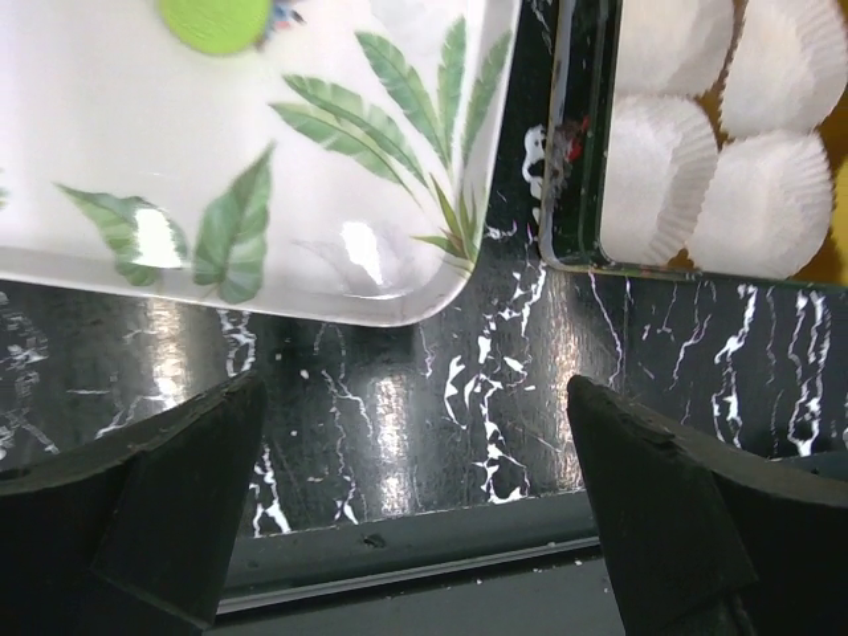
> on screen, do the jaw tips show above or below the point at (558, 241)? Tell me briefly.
In the frame, the jaw tips are below the point at (558, 241).
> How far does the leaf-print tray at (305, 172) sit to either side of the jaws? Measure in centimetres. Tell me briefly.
Estimate: 5.4 cm to the left.
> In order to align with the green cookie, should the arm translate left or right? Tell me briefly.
Left, judging by the image.
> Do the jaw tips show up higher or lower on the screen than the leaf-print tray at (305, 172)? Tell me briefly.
In the picture, the jaw tips appear lower than the leaf-print tray at (305, 172).
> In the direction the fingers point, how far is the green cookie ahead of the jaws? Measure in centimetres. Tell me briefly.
14.9 cm.
